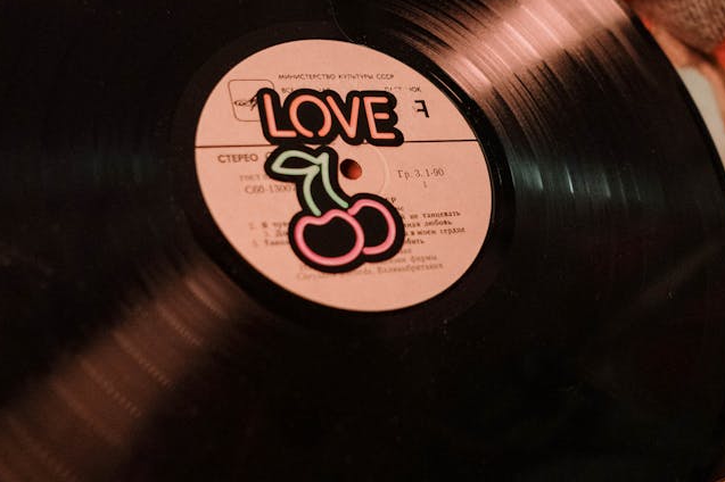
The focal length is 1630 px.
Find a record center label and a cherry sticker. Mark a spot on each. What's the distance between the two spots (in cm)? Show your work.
Record center label: at (344, 174), depth: about 53.2 cm
Cherry sticker: at (334, 214), depth: about 52.2 cm
Difference in the image plane: about 1.3 cm
Depth difference = 53.2 - 52.2 = 1.0 cm
Total distance = sqrt(difference in the image plane^2 + depth difference^2) = sqrt(1.3^2 + 1.0^2) = 1.6 cm
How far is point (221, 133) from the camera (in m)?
0.515
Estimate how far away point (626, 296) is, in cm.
52.3
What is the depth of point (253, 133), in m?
0.523
